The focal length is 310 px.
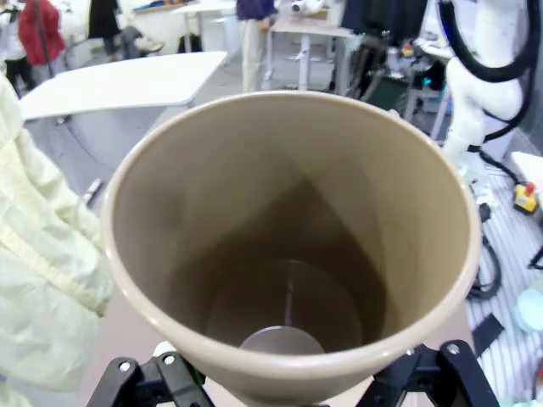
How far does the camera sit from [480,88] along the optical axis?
2.027 feet

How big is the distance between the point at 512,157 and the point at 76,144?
123.70 inches

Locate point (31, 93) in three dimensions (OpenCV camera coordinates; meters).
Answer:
(-1.373, -0.662, 1.294)

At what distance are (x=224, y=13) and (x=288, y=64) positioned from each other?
1055mm

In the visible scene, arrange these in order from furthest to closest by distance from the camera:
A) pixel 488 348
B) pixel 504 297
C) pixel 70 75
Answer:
pixel 70 75 > pixel 504 297 > pixel 488 348

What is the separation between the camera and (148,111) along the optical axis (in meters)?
2.851

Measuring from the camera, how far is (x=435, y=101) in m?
2.796

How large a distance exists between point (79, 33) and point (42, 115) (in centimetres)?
495.6

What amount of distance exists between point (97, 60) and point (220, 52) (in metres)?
4.685

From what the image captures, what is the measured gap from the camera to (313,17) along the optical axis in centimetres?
220.4

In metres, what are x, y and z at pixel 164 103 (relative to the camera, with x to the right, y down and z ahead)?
(-0.386, -0.379, 1.024)

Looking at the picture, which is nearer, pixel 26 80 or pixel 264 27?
pixel 264 27

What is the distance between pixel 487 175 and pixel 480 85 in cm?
32.1

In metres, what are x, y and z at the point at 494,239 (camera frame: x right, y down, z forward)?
(0.642, 0.088, 0.721)

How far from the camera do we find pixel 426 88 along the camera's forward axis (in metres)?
2.494

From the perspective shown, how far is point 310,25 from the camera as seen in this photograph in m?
1.969

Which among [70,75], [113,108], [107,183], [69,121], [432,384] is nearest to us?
[432,384]

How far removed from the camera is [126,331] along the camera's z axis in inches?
16.28

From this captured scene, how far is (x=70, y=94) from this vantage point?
3.849 ft

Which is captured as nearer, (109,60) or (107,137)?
(107,137)

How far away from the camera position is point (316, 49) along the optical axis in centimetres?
422.8

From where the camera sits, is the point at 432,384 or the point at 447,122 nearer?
the point at 432,384

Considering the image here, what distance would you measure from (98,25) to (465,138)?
17.116 feet
